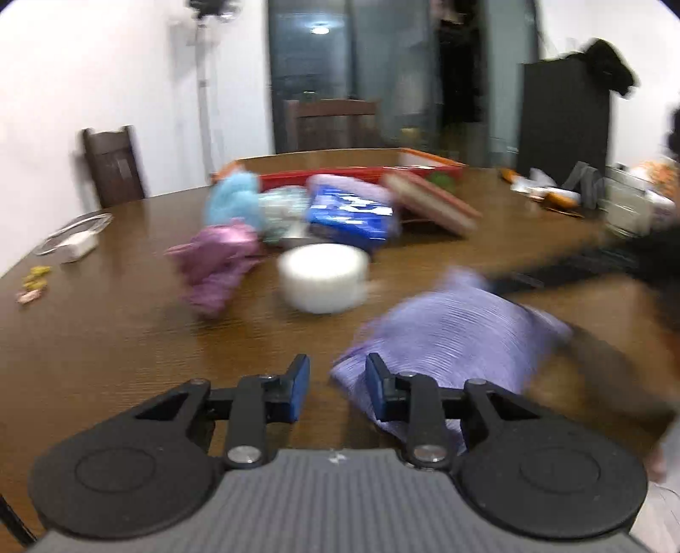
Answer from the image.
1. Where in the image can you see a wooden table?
(111, 323)
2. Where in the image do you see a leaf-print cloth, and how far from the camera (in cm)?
not in this picture
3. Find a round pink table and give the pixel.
no round pink table visible
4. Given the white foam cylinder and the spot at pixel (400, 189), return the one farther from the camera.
the spot at pixel (400, 189)
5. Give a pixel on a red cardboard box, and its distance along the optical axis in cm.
(353, 172), 36.4 cm
